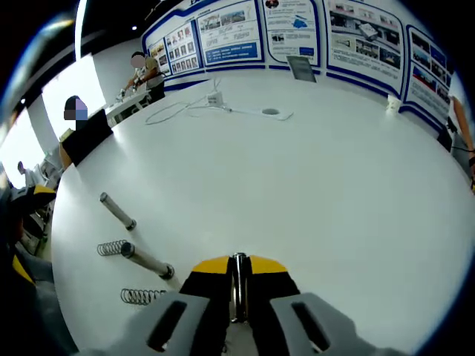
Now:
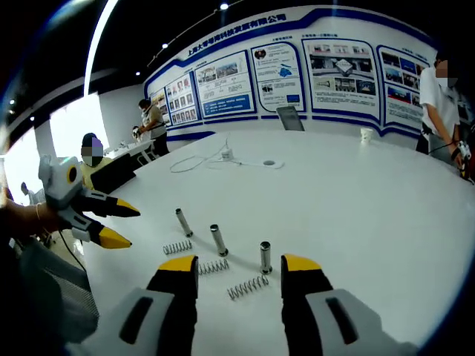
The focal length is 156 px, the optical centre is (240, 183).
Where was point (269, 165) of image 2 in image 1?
[270, 114]
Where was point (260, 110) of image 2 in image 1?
[269, 60]
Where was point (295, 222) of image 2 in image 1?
[300, 231]
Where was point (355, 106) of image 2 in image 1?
[375, 73]
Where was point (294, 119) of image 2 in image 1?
[307, 72]
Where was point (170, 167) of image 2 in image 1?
[146, 119]
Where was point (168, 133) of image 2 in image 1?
[167, 83]
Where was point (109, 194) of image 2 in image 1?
[84, 159]
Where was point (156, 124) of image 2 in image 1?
[152, 75]
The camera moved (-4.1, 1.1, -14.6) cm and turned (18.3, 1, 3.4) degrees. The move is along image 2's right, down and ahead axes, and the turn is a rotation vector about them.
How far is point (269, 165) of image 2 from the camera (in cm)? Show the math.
Match in image 1: (270, 114)
Lens distortion: too large to triangulate
Depth by eye: about 50.5 cm
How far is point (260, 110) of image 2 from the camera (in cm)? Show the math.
Match in image 1: (269, 60)
Lens distortion: too large to triangulate
Depth by eye: about 217.4 cm
